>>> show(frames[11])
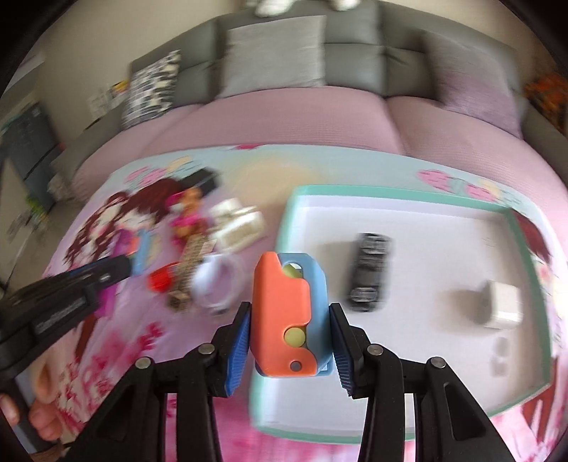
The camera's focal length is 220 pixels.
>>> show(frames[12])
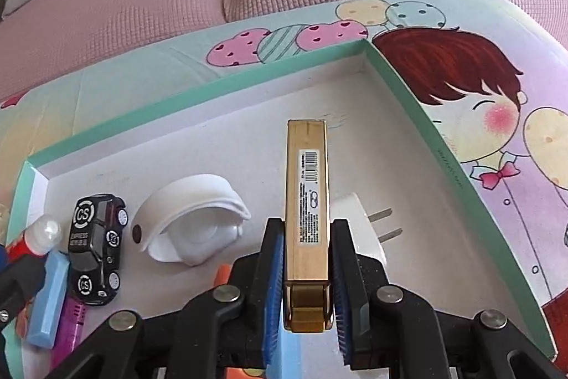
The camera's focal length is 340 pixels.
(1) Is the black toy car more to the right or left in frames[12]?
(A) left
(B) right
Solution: A
